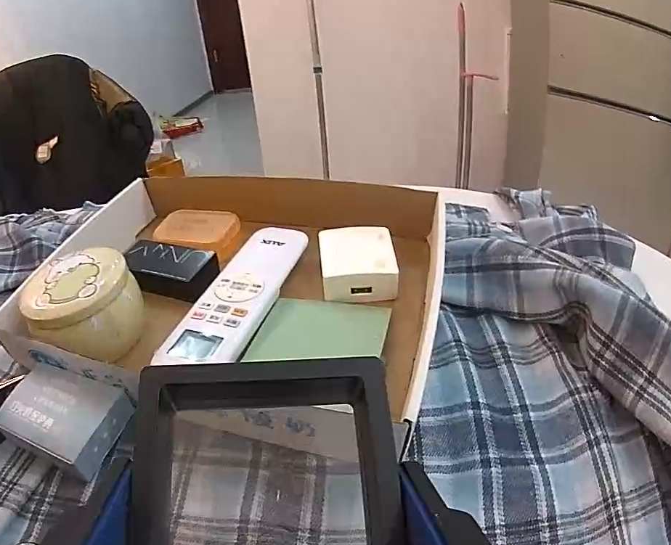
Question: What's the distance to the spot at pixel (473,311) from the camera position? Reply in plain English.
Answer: From where the picture was taken, the spot at pixel (473,311) is about 262 millimeters away.

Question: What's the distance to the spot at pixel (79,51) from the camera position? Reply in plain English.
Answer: From where the picture was taken, the spot at pixel (79,51) is about 2152 millimeters away.

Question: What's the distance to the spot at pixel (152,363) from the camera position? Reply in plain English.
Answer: From where the picture was taken, the spot at pixel (152,363) is about 207 millimeters away.

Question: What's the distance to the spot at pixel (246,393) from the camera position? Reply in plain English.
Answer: From where the picture was taken, the spot at pixel (246,393) is about 123 millimeters away.

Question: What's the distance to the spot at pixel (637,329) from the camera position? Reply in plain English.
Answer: From where the picture was taken, the spot at pixel (637,329) is about 192 millimeters away.

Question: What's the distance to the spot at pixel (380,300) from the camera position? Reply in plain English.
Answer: From where the picture was taken, the spot at pixel (380,300) is about 263 millimeters away.

